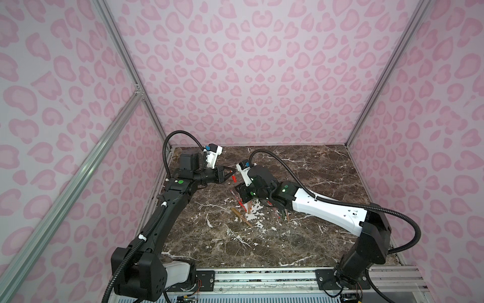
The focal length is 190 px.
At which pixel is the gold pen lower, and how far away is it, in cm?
(236, 212), 93.2 cm
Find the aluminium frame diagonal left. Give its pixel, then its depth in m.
(119, 120), 0.787 m
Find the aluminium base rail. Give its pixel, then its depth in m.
(410, 278), 0.766 m
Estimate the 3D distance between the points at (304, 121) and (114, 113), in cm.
96.7
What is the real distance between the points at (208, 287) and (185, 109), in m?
0.870
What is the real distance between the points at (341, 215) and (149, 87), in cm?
102.1
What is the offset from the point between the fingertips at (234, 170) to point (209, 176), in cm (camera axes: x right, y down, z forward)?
-8.1, 1.9, -9.3
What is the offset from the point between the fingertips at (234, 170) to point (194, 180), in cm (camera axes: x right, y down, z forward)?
-11.6, 2.6, -15.6
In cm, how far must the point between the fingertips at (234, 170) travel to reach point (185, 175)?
21.3
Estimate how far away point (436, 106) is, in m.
0.695
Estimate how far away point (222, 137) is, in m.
1.232
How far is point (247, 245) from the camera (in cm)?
83.8
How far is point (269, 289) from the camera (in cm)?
73.4
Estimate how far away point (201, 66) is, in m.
0.900
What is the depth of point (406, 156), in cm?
83.0
